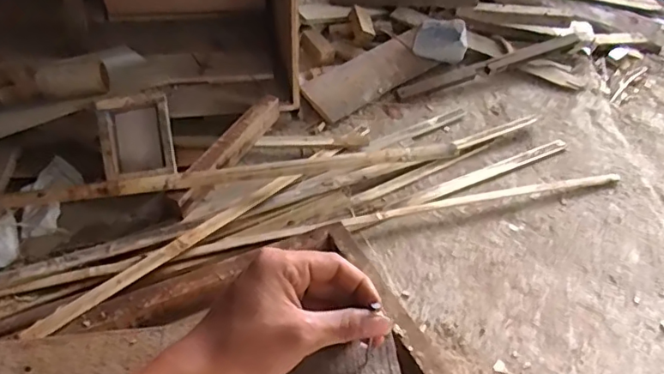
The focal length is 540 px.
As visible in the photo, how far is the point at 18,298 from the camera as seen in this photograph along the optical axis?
89.3cm

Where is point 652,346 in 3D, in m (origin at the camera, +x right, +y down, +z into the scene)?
(0.545, 0.270, 0.924)

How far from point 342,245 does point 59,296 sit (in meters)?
0.48

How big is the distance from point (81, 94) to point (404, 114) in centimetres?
71.2

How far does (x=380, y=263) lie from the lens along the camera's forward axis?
100.2 cm

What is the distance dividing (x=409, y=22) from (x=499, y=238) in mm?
720

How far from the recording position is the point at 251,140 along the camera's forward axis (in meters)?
1.16

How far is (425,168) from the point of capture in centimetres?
118.6

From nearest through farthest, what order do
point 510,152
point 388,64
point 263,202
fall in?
point 263,202 < point 510,152 < point 388,64

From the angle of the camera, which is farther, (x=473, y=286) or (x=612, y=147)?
(x=612, y=147)

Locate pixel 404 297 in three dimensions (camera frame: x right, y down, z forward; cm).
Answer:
(12.8, 19.5, 96.2)

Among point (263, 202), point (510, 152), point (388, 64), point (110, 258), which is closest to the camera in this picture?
point (110, 258)

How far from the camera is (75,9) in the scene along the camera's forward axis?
1360mm

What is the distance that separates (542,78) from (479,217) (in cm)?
54.0

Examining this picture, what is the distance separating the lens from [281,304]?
1.112 ft

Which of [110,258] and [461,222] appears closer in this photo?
[110,258]

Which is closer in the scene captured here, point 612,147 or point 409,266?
point 409,266

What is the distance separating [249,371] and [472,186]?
910 millimetres

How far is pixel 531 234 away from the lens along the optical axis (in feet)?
3.54

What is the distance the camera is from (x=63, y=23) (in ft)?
4.52

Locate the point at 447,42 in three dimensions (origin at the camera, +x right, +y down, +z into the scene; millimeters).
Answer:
(294, -369, 1388)

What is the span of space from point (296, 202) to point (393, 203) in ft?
0.66

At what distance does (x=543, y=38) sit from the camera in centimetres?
149.7
